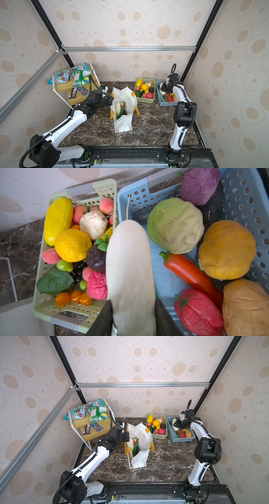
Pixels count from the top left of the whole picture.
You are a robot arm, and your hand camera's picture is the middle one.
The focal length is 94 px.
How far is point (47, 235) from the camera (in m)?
0.233
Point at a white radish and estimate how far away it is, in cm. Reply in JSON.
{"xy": [129, 262], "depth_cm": 7.4}
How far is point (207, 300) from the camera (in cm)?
15.3
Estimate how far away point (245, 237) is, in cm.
12.5
